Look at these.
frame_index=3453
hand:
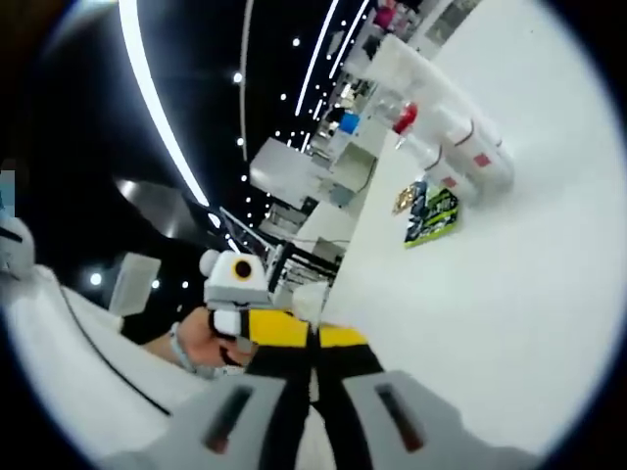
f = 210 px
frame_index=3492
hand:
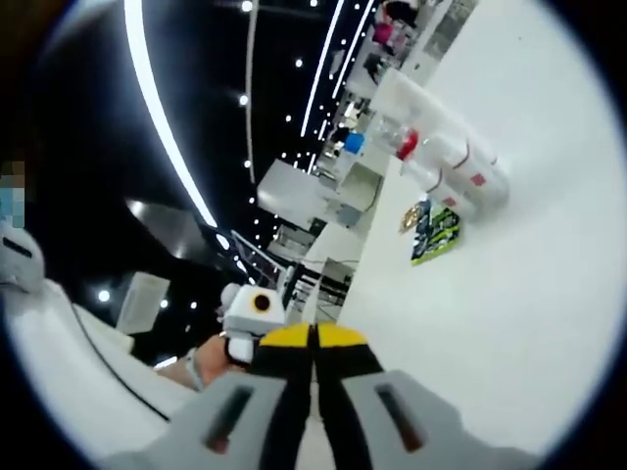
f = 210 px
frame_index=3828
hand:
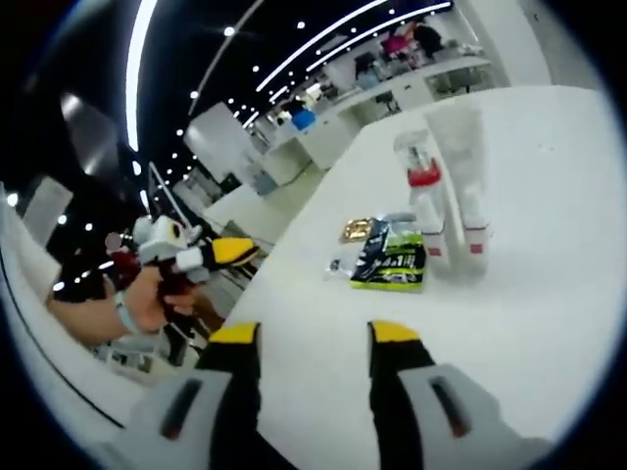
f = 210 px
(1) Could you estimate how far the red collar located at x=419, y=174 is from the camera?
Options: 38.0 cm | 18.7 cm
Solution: 18.7 cm
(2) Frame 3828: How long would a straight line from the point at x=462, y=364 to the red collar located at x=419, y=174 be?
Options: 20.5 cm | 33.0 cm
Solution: 20.5 cm
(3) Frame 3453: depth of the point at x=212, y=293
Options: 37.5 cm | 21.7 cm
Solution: 21.7 cm
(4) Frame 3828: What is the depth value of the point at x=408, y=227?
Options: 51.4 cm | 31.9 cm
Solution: 31.9 cm
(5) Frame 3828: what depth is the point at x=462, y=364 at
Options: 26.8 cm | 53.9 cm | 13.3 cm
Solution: 13.3 cm
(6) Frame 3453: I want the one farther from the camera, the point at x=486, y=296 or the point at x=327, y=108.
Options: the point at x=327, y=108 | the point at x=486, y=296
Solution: the point at x=327, y=108
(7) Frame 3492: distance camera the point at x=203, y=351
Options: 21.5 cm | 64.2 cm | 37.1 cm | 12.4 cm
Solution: 21.5 cm
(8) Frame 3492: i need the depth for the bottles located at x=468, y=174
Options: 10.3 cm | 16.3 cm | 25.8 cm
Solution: 16.3 cm
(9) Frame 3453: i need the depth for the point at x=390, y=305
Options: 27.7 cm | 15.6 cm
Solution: 27.7 cm
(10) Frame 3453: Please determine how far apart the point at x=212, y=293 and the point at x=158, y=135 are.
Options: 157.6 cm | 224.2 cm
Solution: 224.2 cm
